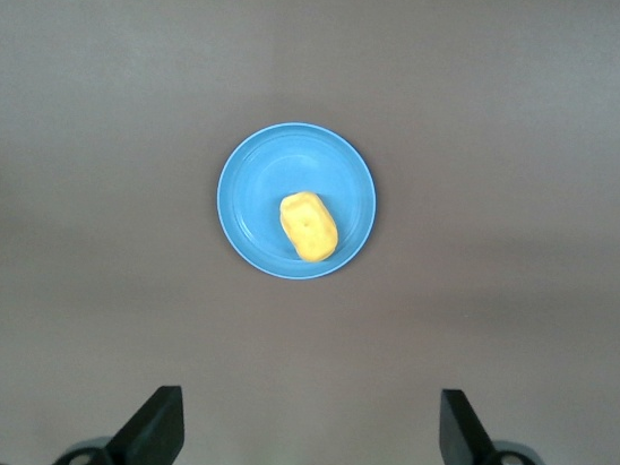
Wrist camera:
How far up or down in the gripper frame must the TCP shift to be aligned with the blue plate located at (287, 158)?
up: 115mm
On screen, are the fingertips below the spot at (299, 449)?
no
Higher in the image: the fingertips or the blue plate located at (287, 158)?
the blue plate located at (287, 158)
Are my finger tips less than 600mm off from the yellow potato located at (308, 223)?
yes
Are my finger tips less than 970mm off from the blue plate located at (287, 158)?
yes
